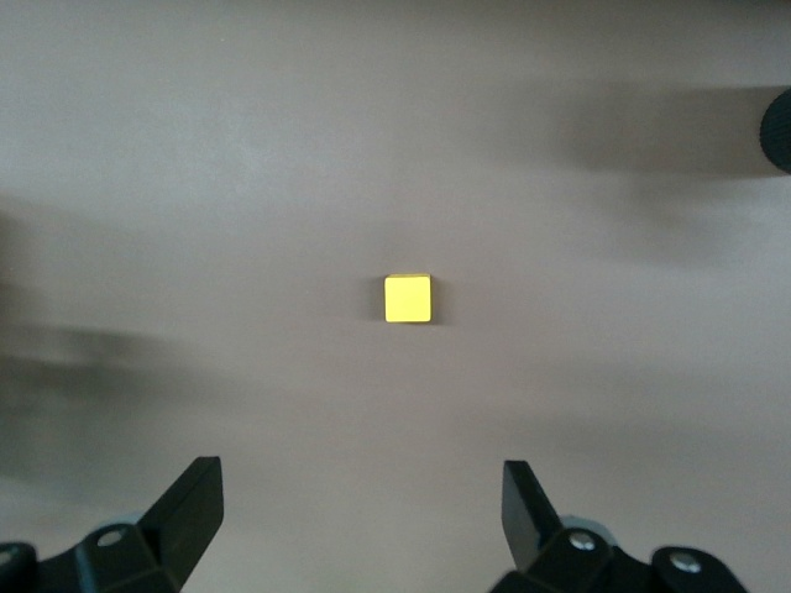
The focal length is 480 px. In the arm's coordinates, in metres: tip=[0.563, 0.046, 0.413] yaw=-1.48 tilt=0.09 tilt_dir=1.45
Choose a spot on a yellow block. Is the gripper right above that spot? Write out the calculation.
Yellow block: at (408, 290)
Going straight down, the gripper lands at: (413, 319)
Error right in the image ≈ -0.006 m
Error up in the image ≈ 0.032 m
Image right, in the arm's axes = (cos(yaw), sin(yaw)) = (cos(-1.48), sin(-1.48)) = (0.091, -0.996)
Image up, in the arm's axes = (-sin(yaw), cos(yaw)) = (0.996, 0.091)
Move = error right × image right + error up × image up = -0.006 × (0.091, -0.996) + 0.032 × (0.996, 0.091) = (0.031, 0.009) m
Target = tip + move = (0.563, 0.046) + (0.031, 0.009) = (0.594, 0.055) m
Length of the move = √(0.031² + 0.009²) = 0.032 m
Lined up (within 0.02 m)? 0.032 ≥ 0.02, so no
